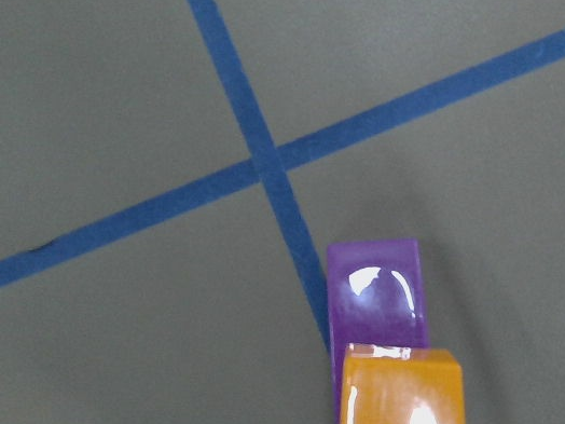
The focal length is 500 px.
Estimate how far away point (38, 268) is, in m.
0.196
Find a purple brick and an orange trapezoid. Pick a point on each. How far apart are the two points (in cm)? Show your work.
Purple brick: at (375, 296), depth ≈ 16.4 cm
Orange trapezoid: at (401, 422), depth ≈ 13.0 cm
Gap across the image ≈ 2.9 cm
Depth gap = 16.4 - 13.0 = 3.4 cm
Distance = √(gap across the image² + depth gap²) = √(2.9² + 3.4²) = 4.5 cm
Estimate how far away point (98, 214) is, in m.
0.194
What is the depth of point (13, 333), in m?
0.196
